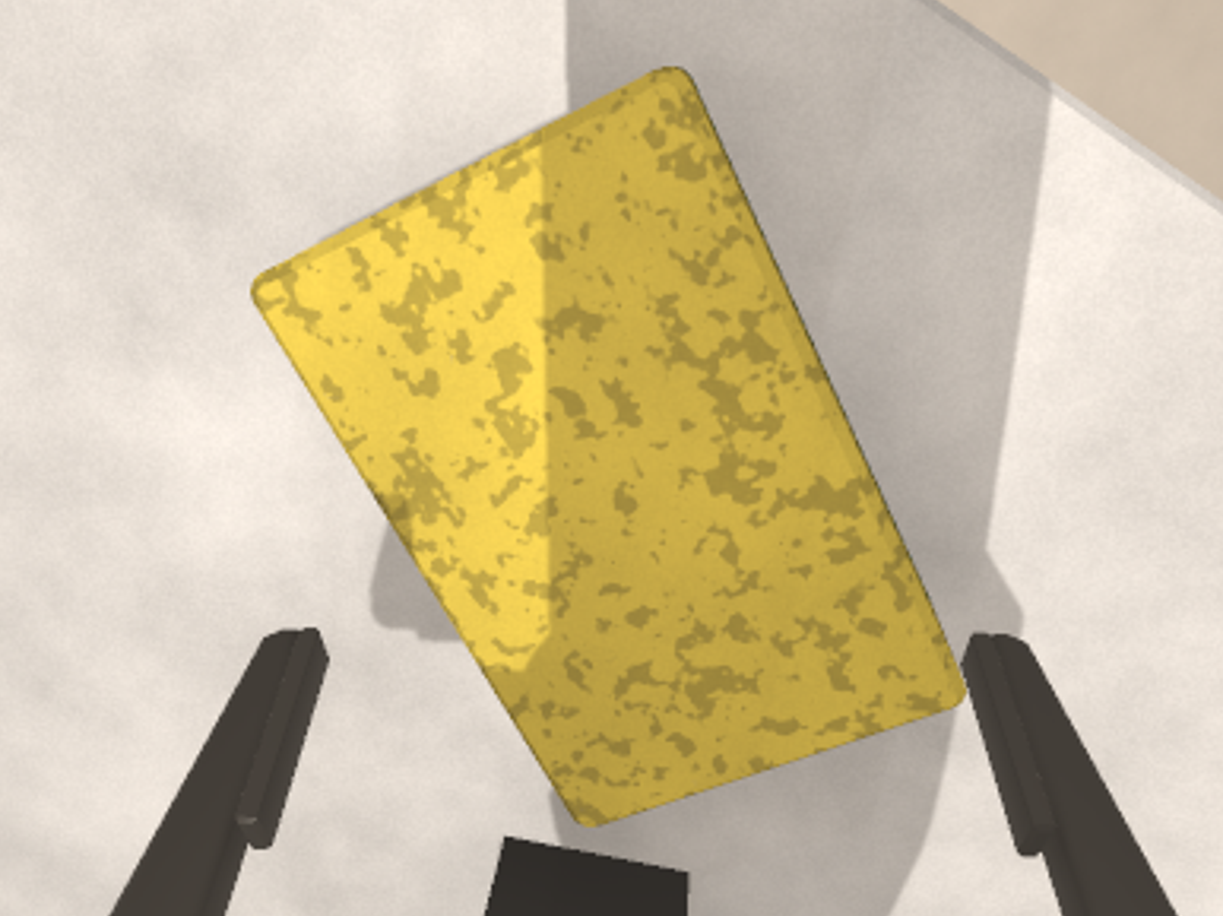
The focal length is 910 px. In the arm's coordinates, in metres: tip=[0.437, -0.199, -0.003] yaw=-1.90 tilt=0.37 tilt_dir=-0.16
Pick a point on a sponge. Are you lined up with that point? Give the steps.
Sponge: at (619, 458)
Going straight down, the gripper lands at: (657, 520)
Error right in the image ≈ -0.006 m
Error up in the image ≈ 0.011 m
Image right, in the arm's axes = (cos(yaw), sin(yaw)) = (cos(-1.90), sin(-1.90)) = (-0.323, -0.946)
Image up, in the arm's axes = (-sin(yaw), cos(yaw)) = (0.946, -0.323)
Move = error right * image right + error up * image up = -0.006 * (-0.323, -0.946) + 0.011 * (0.946, -0.323) = (0.012, 0.002) m
New position = tip + move = (0.437, -0.199) + (0.012, 0.002) = (0.449, -0.197) m
Distance to move = sqrt(0.012^2 + 0.002^2) = 0.012 m
Lined up (within 0.02 m)? 0.012 < 0.02, so yes
